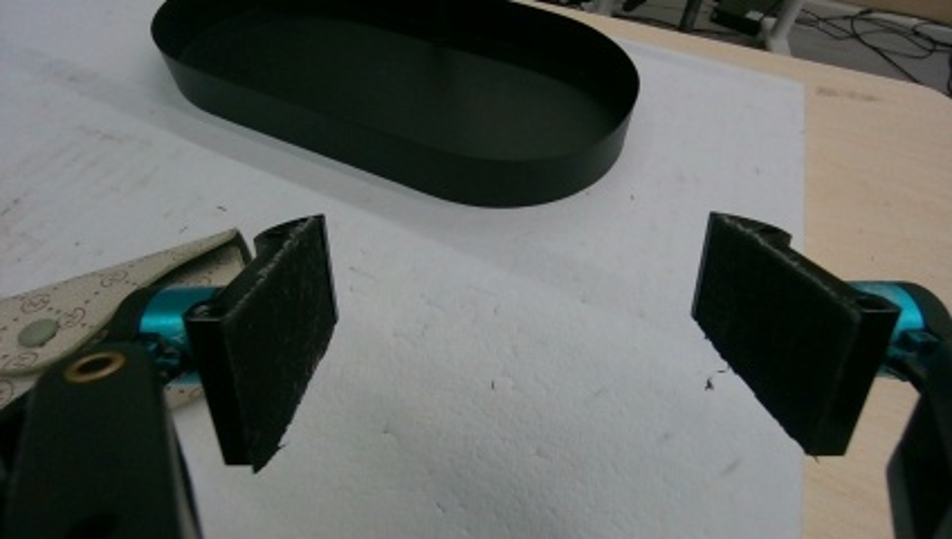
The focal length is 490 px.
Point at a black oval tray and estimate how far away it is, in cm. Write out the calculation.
Location: (468, 97)
Edge pixels: (196, 103), (632, 103)
Size in the image = 632 - 196 = 436 px
Real size ~ 24.7 cm
Depth = focal length * real size / size in the image = 490 * 24.7 / 436 = 27.8 cm
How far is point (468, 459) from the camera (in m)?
0.163
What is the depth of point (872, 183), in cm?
28.1
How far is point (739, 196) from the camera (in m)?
0.253
